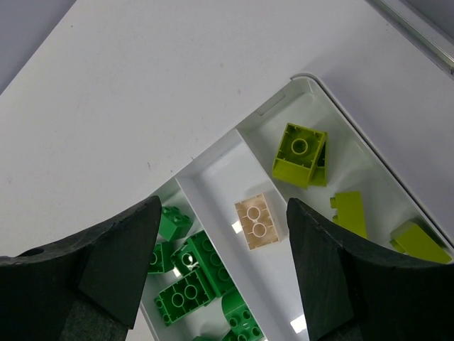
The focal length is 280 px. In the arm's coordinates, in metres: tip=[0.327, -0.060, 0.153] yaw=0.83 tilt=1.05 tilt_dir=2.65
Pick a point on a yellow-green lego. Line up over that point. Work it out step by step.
Yellow-green lego: at (349, 217)
Where the gripper would land: (285, 203)
Gap right in the picture ≈ 0.058 m
Gap up in the picture ≈ -0.010 m
Picture right, in the arm's axes = (cos(yaw), sin(yaw)) = (cos(0.83), sin(0.83)) = (0.675, 0.738)
Picture up, in the arm's axes = (-sin(yaw), cos(yaw)) = (-0.738, 0.675)
Move = gap right × picture right + gap up × picture up = 0.058 × (0.675, 0.738) + (-0.010) × (-0.738, 0.675) = (0.047, 0.036) m
Goal = tip + move = (0.327, -0.060) + (0.047, 0.036) = (0.374, -0.024) m
Distance to move = √(0.047² + 0.036²) = 0.059 m
Lined up to begin with (within 0.02 m)? 0.059 ≥ 0.02, so no
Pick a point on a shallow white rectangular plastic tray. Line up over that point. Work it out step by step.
Shallow white rectangular plastic tray: at (230, 172)
Where the gripper would land: (285, 203)
Gap right in the picture ≈ -0.057 m
Gap up in the picture ≈ 0.034 m
Picture right, in the arm's axes = (cos(yaw), sin(yaw)) = (cos(0.83), sin(0.83)) = (0.675, 0.738)
Picture up, in the arm's axes = (-sin(yaw), cos(yaw)) = (-0.738, 0.675)
Move = gap right × picture right + gap up × picture up = -0.057 × (0.675, 0.738) + 0.034 × (-0.738, 0.675) = (-0.064, -0.019) m
Goal = tip + move = (0.327, -0.060) + (-0.064, -0.019) = (0.263, -0.079) m
Distance to move = √((-0.064)² + (-0.019)²) = 0.067 m
Lined up to begin with (within 0.02 m)? 0.067 ≥ 0.02, so no
